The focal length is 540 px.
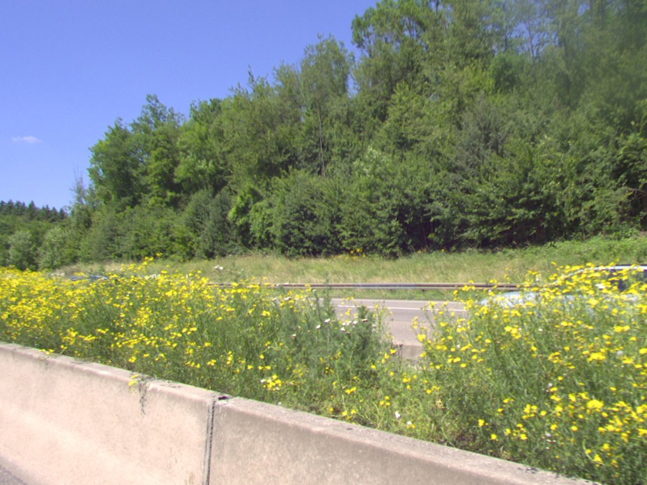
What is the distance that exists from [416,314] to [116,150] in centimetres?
6375

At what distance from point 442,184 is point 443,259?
606cm

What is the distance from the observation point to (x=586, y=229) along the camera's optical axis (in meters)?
28.3

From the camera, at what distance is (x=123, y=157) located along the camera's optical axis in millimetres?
71131

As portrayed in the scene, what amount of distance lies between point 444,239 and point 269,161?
70.8ft

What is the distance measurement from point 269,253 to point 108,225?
92.2 feet

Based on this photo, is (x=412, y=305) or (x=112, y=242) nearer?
(x=412, y=305)

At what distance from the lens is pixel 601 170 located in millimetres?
28563

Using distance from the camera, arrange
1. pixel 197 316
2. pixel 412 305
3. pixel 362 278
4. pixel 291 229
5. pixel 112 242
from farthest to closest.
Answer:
pixel 112 242 → pixel 291 229 → pixel 362 278 → pixel 412 305 → pixel 197 316

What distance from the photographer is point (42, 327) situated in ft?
14.9

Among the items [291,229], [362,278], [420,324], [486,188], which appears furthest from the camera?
[291,229]

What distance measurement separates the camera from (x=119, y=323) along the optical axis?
4.93 metres

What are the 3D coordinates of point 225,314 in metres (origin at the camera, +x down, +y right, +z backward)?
(0.51, -0.70, -3.96)

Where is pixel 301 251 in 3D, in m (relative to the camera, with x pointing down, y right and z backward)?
(0.66, -1.67, -41.50)

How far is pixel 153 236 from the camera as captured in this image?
58.6 metres

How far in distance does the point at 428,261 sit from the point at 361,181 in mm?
8342

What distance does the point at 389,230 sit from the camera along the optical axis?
3484 cm

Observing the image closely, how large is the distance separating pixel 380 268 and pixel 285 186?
557 inches

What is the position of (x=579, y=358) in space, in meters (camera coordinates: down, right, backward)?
(1.75, 3.97, -8.04)

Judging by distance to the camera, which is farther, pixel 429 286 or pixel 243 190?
pixel 243 190

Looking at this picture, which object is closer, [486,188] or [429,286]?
[429,286]

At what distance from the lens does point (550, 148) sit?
28.7 meters

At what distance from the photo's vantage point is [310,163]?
52639 mm
